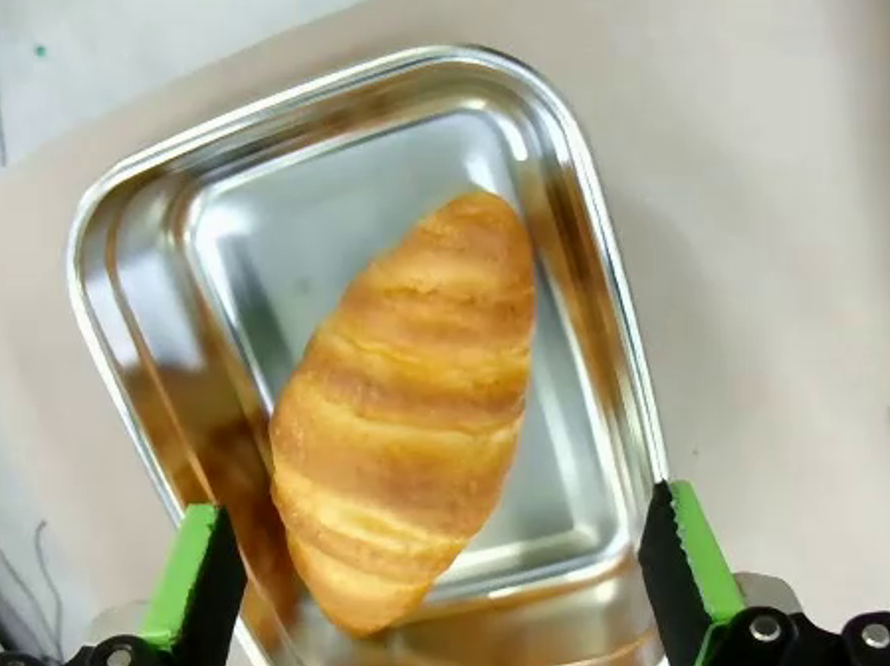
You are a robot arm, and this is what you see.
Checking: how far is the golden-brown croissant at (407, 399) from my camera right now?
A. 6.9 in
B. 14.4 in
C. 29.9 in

A.

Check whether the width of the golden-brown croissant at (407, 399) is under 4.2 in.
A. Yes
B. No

A.

